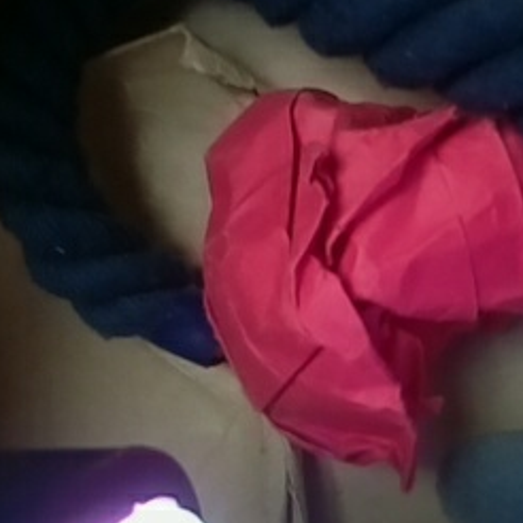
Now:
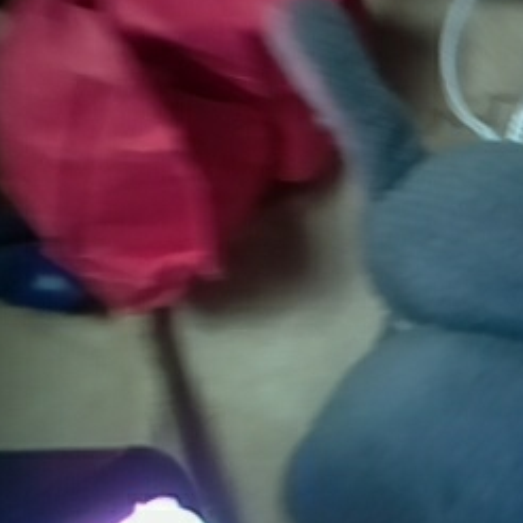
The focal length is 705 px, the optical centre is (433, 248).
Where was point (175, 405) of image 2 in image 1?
[298, 472]
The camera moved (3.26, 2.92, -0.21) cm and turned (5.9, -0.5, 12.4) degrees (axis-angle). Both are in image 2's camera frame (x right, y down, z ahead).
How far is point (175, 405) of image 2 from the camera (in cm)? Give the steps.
In image 1: (298, 472)
Lens distortion: small
Corrected for the turn = (298, 472) rotated by (-5.9, 0.5, -12.4) degrees = (360, 579)
Disparity in x = 360 - 175 = 185 px
Pixels from centre = 360 - 433 = -73 px
Depth = (focal length * move right - pixels from centre * move ahead) / disparity = (705 * 3.26 - (-73) * (-0.21)) / 185 = (2298.3 - 15.33) / 185 = 2282.97 / 185 = 12.3 cm
